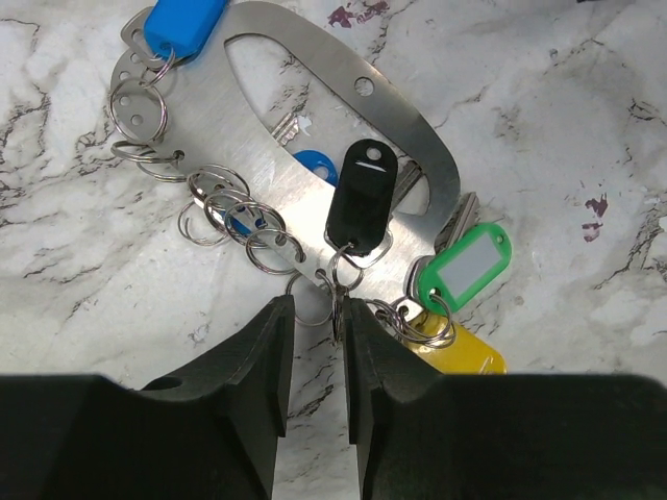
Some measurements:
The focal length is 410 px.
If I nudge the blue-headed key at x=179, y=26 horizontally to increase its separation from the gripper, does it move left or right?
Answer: left
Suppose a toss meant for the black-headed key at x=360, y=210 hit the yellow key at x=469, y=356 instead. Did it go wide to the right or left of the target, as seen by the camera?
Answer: right
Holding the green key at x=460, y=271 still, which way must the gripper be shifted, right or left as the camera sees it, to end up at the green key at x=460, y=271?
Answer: right
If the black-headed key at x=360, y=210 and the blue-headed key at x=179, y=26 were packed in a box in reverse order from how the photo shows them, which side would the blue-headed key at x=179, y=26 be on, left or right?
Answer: right
